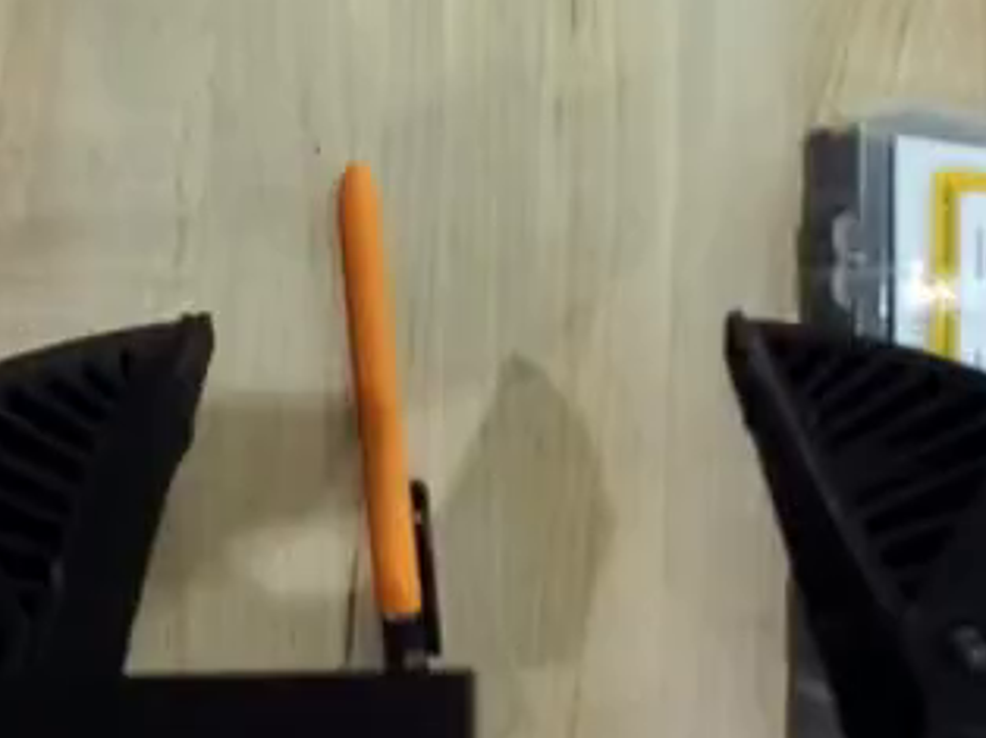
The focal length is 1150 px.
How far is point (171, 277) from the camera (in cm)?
27.6
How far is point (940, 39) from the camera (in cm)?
38.4
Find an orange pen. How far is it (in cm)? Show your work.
Location: (365, 274)
Opposite edges: (351, 168), (403, 626)
Apparent span = √((403 - 351)² + (626 - 168)²) = 461 px
True span ≈ 11.6 cm
Distance = focal length × true span / apparent span = 1150 × 11.6 / 461 = 28.9 cm
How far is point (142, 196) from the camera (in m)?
0.274
